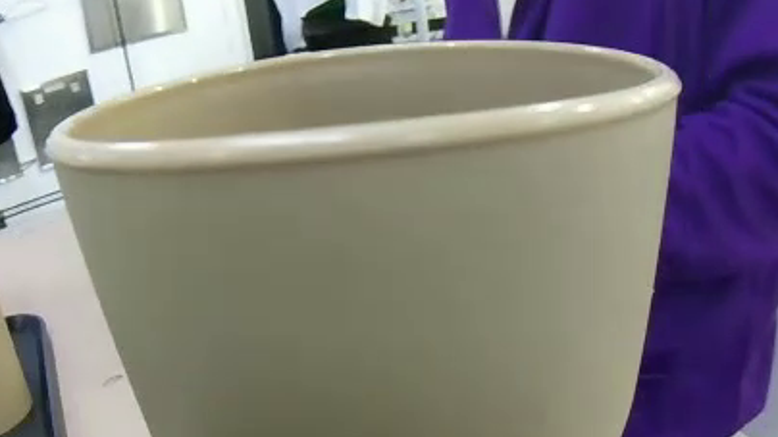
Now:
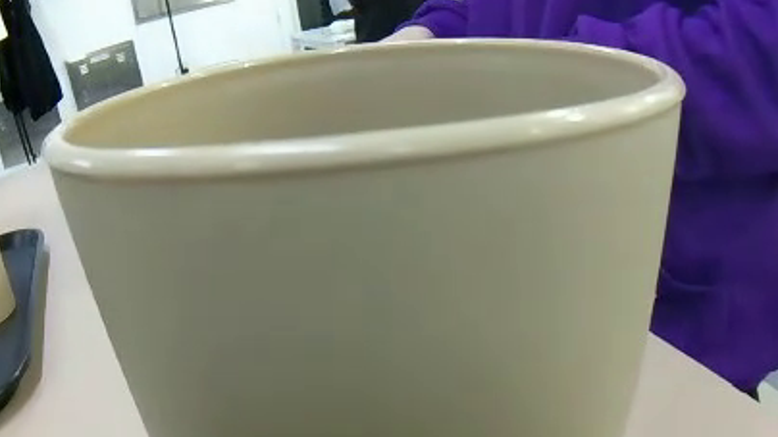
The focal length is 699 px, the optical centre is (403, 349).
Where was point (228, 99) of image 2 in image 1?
on the gripper
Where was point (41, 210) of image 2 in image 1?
[34, 286]
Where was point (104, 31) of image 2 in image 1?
[59, 61]
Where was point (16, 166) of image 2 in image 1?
out of view
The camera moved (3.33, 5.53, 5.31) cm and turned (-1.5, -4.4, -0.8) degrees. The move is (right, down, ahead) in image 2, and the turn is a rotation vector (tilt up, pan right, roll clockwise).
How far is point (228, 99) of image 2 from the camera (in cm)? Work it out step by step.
In image 1: it moves with the camera, so can't triangulate
Estimated depth: about 10.6 cm
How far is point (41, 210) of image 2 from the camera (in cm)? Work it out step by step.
In image 1: (34, 286)
Lens distortion: too large to triangulate
Estimated depth: about 67.1 cm
